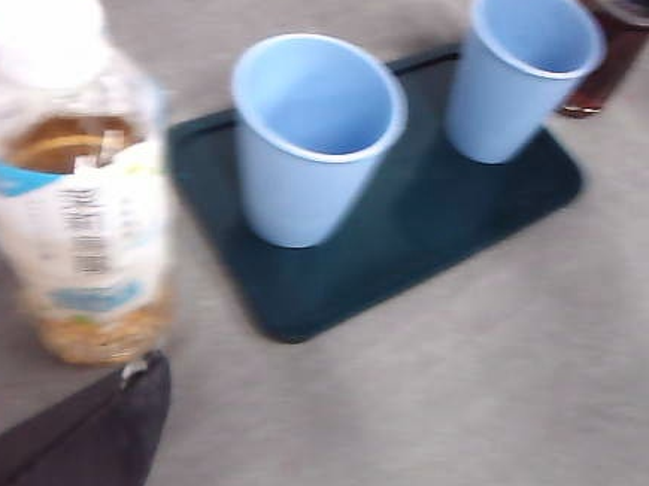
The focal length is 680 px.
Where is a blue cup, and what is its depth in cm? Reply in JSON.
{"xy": [323, 109], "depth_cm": 39.1}
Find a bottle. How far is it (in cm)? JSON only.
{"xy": [57, 127], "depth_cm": 21.3}
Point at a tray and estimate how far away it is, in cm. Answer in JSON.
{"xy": [434, 206], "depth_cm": 45.7}
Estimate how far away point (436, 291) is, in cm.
42.6
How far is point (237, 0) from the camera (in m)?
0.515
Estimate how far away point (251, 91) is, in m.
0.348
